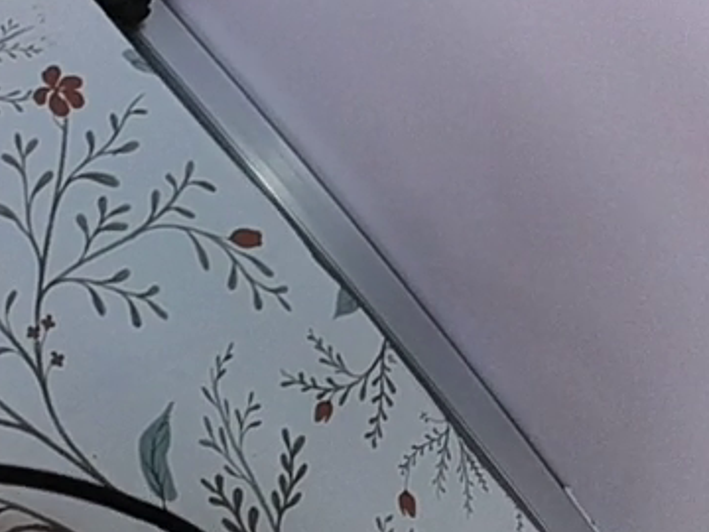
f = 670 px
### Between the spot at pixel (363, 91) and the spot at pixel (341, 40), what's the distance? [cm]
2.0 cm

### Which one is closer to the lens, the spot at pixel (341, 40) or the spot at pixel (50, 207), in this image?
the spot at pixel (50, 207)

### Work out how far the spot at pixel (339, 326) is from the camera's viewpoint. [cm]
22.5 cm

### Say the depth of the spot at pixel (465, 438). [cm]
24.6 cm

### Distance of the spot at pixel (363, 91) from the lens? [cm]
23.0 cm

